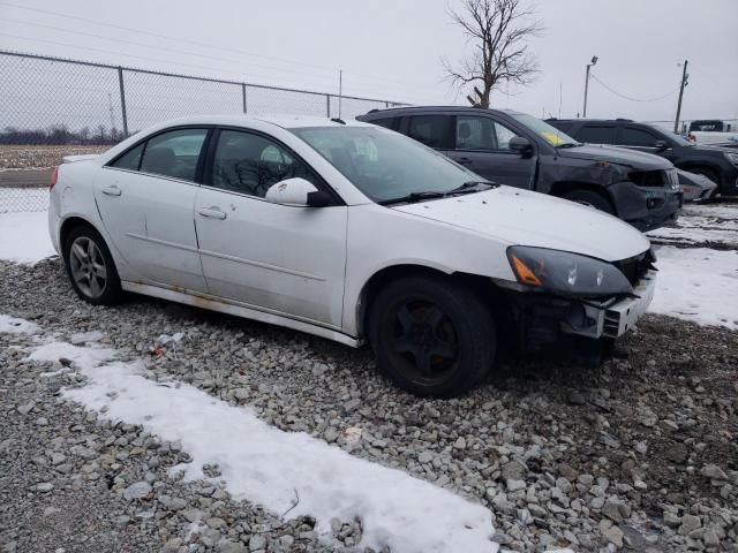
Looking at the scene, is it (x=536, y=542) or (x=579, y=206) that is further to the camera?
(x=579, y=206)

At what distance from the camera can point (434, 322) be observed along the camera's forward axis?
10.2 feet

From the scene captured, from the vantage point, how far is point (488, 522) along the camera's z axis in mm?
2311

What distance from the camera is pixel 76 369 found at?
11.7ft

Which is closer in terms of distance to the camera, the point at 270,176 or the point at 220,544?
the point at 220,544

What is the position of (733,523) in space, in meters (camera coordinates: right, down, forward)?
(1.47, 1.00, 2.33)

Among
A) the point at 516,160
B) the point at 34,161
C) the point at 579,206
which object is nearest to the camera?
the point at 579,206

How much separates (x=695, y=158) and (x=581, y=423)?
31.8ft

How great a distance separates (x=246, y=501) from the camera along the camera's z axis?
7.93 ft

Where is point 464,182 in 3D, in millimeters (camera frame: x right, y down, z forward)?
(662, -654, 4012)

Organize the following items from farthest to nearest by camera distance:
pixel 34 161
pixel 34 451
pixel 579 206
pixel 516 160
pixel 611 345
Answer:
pixel 34 161 → pixel 516 160 → pixel 579 206 → pixel 611 345 → pixel 34 451

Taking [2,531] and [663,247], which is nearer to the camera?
[2,531]

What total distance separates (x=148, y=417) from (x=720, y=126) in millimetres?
31473

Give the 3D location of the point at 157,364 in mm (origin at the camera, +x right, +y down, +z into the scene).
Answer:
(-1359, 567, 3705)

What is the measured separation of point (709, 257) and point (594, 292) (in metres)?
4.58

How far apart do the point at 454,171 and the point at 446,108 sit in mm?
3416

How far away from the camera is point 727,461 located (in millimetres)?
2727

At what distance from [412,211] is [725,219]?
8.39 m

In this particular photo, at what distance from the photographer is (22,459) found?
8.80ft

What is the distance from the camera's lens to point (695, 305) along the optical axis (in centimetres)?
477

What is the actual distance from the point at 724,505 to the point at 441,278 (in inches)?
63.4

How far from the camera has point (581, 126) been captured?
10.2m

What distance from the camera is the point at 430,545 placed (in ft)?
7.07
